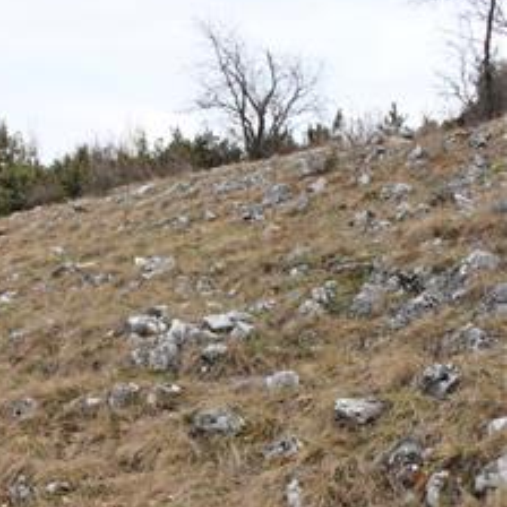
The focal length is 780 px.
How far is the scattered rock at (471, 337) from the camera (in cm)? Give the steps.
Endpoints: (442, 344), (493, 340)
Real size ≈ 37.2 cm
Apparent size = √((493 - 442)² + (344 - 340)²) = 51 px
Depth = focal length × real size / apparent size = 780 × 37.2 / 51 = 568.9 cm
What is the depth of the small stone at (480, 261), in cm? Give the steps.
Endpoints: (457, 269), (498, 258)
Real size ≈ 37.0 cm
Apparent size = √((498 - 457)² + (269 - 258)²) = 42 px
Depth = focal length × real size / apparent size = 780 × 37.0 / 42 = 687.1 cm
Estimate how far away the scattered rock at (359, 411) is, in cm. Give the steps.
Endpoints: (333, 409), (382, 412)
Real size ≈ 32.9 cm
Apparent size = √((382 - 333)² + (412 - 409)²) = 49 px
Depth = focal length × real size / apparent size = 780 × 32.9 / 49 = 523.7 cm
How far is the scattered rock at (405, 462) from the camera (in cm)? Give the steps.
Endpoints: (407, 438), (407, 486)
Real size ≈ 28.5 cm
Apparent size = 486 - 438 = 48 px
Depth = focal length × real size / apparent size = 780 × 28.5 / 48 = 463.1 cm
